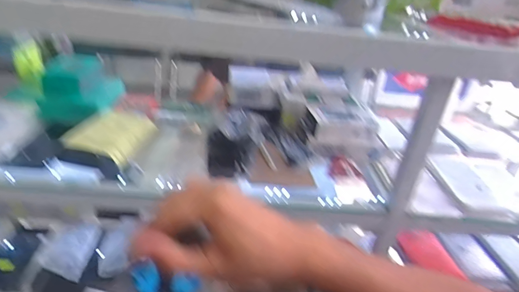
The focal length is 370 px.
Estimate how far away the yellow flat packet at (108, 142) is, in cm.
63.7
